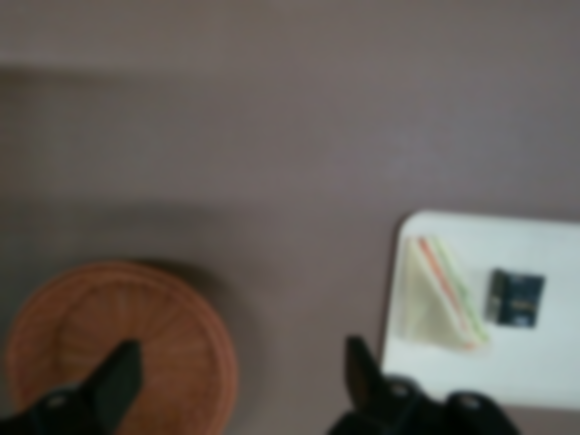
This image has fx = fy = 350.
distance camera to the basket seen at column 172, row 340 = 47.3 centimetres
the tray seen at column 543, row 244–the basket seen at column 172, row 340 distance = 52.1 centimetres
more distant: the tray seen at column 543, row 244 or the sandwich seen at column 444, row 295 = the tray
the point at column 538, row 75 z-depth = 44.7 centimetres
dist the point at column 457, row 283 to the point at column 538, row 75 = 28.7 centimetres
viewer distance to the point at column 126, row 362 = 12.6 centimetres
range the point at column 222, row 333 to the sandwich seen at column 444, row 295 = 27.0 centimetres
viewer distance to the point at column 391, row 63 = 44.3 centimetres
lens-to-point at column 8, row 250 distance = 46.8 centimetres
